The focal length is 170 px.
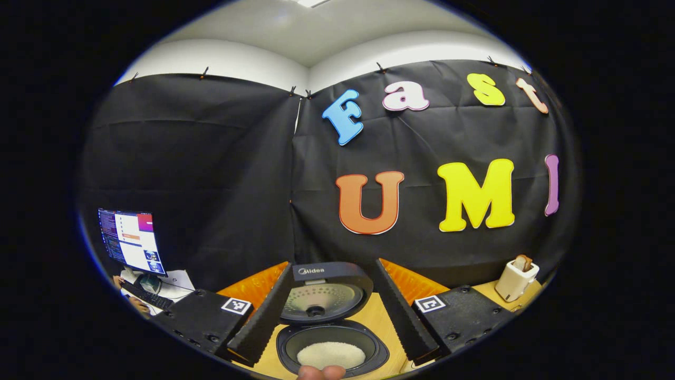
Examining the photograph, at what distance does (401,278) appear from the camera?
0.344ft

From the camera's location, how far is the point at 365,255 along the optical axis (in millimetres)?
673

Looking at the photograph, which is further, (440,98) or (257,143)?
(257,143)

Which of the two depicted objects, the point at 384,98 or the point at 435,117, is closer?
the point at 435,117

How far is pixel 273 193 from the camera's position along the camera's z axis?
0.84 m

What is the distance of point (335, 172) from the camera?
2.685ft

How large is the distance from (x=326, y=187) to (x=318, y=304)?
0.62m

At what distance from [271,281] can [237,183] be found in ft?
2.51

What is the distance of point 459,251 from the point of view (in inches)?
18.50

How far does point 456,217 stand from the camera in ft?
1.62

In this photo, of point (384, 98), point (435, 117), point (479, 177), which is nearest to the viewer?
point (479, 177)

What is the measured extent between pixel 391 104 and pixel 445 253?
76.1 centimetres

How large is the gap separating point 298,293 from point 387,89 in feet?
3.10

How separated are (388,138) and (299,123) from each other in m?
0.57

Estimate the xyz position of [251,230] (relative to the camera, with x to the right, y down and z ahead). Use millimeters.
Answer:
(-421, 219, 739)

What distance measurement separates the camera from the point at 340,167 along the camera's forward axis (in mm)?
806

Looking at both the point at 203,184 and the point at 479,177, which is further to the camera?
the point at 203,184

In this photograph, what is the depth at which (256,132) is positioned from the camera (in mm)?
786

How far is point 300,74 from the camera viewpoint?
1.33 metres

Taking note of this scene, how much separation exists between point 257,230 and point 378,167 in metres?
0.67

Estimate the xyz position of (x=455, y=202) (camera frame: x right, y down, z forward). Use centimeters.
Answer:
(43.6, 4.7, 49.6)

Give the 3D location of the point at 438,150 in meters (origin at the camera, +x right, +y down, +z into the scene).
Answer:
(0.393, -0.178, 0.540)

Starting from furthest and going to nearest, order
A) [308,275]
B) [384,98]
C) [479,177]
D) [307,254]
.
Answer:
[307,254] > [384,98] > [479,177] > [308,275]
